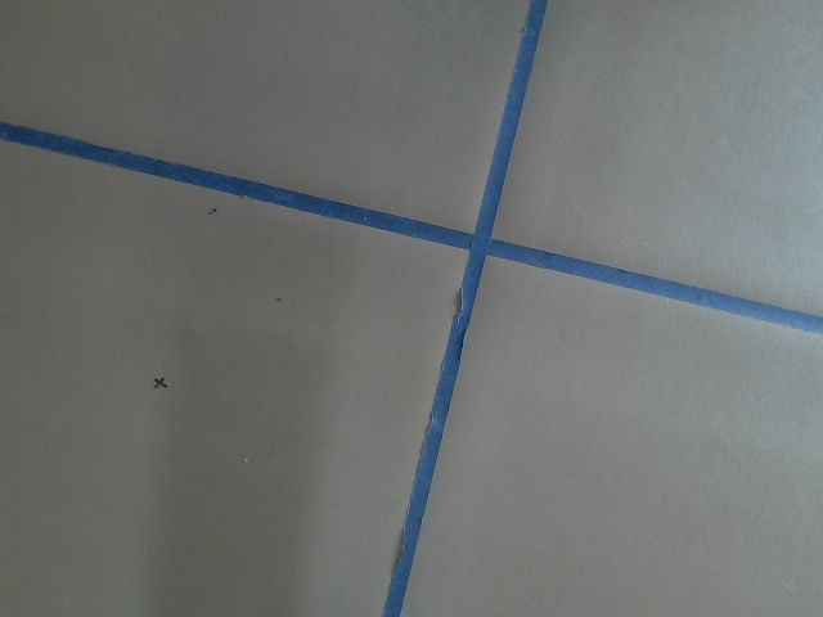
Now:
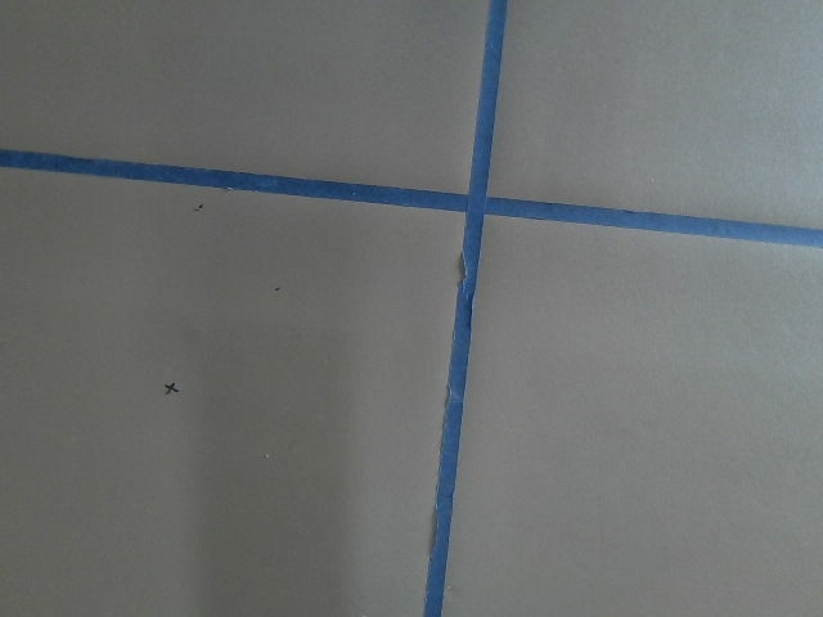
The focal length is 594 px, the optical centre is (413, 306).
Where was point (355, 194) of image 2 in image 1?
[366, 219]
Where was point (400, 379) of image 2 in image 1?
[385, 402]
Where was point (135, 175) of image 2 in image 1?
[154, 171]
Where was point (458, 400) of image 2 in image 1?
[438, 428]
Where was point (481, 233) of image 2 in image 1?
[481, 272]
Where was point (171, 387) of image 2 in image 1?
[160, 382]
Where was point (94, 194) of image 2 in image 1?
[110, 184]
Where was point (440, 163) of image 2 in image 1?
[451, 201]
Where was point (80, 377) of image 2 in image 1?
[70, 360]
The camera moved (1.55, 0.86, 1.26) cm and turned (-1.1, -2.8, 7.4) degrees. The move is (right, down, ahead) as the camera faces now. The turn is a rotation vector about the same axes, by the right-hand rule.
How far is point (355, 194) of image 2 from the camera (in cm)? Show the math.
Same point in image 1: (366, 219)
Lens distortion: small
With the camera's turn undone = (366, 219) rotated by (1.1, 2.8, -7.4) degrees = (383, 213)
Parallax in x = 383 - 355 = 28 px
Pixels from centre = 383 - 413 = -30 px
Depth = (focal length × move right - pixels from centre × move ahead) / parallax = (594 × 1.55 - (-30) × 1.26) / 28 = (920.7 - (-37.8)) / 28 = 958.5 / 28 = 34.2 cm
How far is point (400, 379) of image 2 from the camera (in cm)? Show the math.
Same point in image 1: (385, 402)
Lens distortion: small
With the camera's turn undone = (385, 402) rotated by (1.1, 2.8, -7.4) degrees = (426, 391)
Parallax in x = 426 - 400 = 26 px
Pixels from centre = 426 - 413 = 13 px
Depth = (focal length × move right - pixels from centre × move ahead) / parallax = (594 × 1.55 - 13 × 1.26) / 26 = (920.7 - 16.38) / 26 = 904.32 / 26 = 34.8 cm
